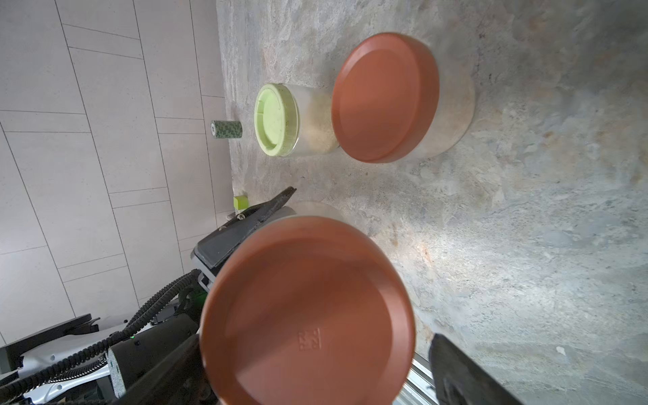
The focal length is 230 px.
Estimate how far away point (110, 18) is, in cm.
51.2
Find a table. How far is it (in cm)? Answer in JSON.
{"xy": [525, 210], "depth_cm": 20.0}
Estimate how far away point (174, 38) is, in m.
0.590
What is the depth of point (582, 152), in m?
0.169
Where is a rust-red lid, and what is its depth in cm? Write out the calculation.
Position in the image: (308, 316)
Edges: (203, 310), (412, 310)
Span in the image = 412 - 203 = 209 px
Actual span: about 7.6 cm
Depth = focal length * actual span / span in the image = 230 * 7.6 / 209 = 8.4 cm
